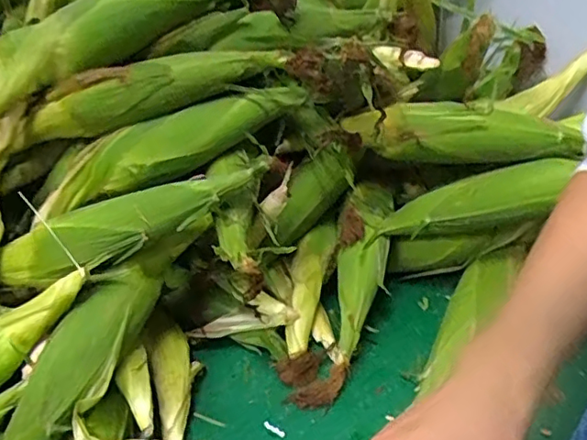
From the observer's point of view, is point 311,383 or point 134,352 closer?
point 134,352

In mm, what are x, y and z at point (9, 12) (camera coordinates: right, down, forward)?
(-418, -306, 820)

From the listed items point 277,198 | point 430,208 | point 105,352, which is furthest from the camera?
point 430,208

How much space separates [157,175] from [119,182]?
0.136ft

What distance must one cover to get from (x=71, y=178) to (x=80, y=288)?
0.449 feet

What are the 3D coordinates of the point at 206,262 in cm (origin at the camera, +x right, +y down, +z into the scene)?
(-11.3, 5.5, 73.7)

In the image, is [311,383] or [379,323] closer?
[311,383]

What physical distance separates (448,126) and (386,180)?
16.5 centimetres

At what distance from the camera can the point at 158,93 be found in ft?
1.975

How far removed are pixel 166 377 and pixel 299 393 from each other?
0.479 feet

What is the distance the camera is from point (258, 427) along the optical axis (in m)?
0.610

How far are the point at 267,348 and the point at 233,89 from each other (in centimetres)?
30.7

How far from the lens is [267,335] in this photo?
26.87 inches

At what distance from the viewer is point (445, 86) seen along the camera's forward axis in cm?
70.7

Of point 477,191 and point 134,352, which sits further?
point 477,191

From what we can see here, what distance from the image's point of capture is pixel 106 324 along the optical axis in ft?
1.811

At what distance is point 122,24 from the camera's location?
60.8cm

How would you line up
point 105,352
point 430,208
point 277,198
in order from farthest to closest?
1. point 430,208
2. point 277,198
3. point 105,352

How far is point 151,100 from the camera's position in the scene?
605mm

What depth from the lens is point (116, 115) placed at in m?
0.606

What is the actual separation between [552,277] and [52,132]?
52.2cm

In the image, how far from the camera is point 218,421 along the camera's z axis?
2.037 feet

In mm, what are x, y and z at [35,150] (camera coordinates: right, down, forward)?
(-323, -87, 697)
